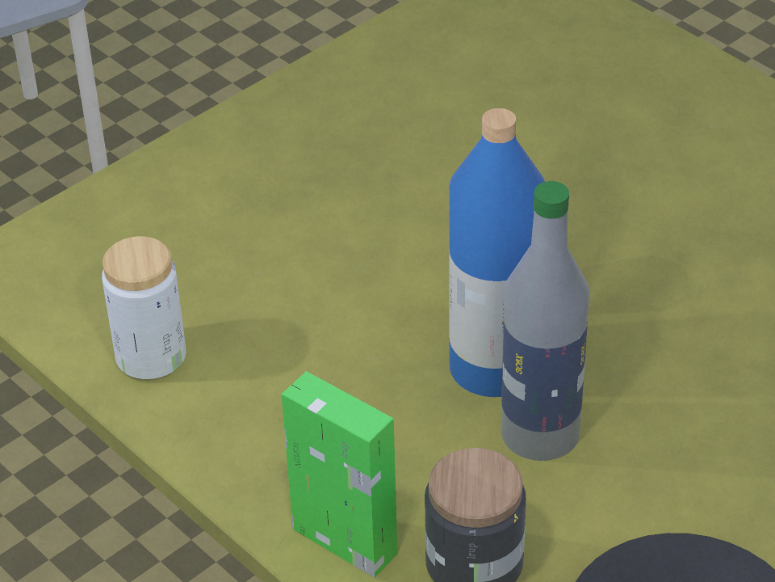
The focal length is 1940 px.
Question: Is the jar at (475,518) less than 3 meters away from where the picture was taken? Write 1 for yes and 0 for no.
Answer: 1

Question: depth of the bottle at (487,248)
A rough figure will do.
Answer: ~1.8 meters

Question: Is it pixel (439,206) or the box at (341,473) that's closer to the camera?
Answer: the box at (341,473)

